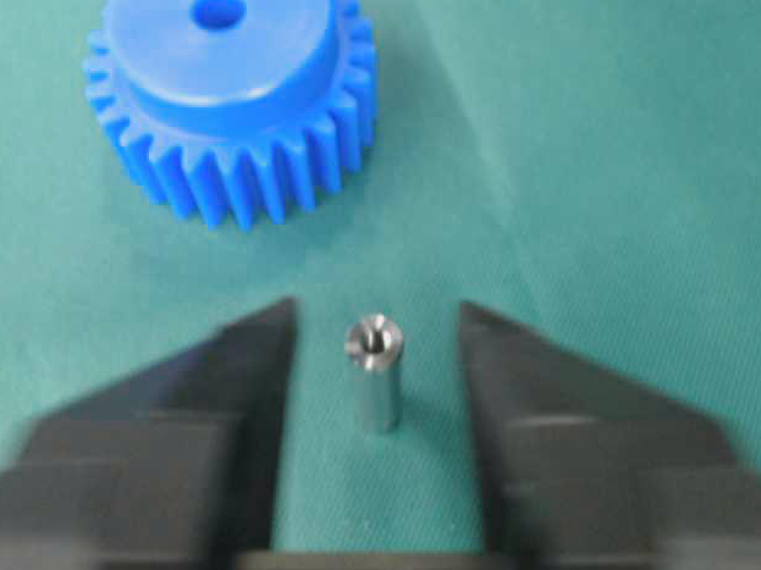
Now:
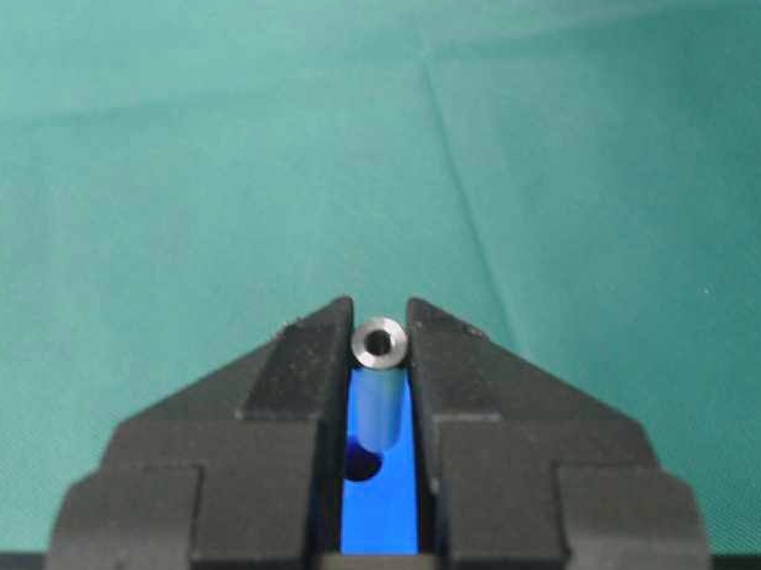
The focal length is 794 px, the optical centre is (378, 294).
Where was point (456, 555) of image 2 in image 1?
on the gripper
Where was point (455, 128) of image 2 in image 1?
out of view
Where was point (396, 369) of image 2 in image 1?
moved
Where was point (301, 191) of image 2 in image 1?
out of view
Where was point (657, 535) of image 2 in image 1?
on the gripper
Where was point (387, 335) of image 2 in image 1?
moved
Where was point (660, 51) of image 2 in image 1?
out of view
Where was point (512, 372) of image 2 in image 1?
on the gripper
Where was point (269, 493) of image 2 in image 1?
on the gripper
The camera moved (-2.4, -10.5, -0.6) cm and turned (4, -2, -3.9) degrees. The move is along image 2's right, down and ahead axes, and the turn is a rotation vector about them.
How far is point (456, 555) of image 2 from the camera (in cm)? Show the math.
Match in image 1: it moves with the camera, so can't triangulate
Depth by eye: about 7.5 cm
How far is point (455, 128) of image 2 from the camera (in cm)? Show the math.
Match in image 1: out of view, so can't triangulate
Depth by eye: about 33.5 cm
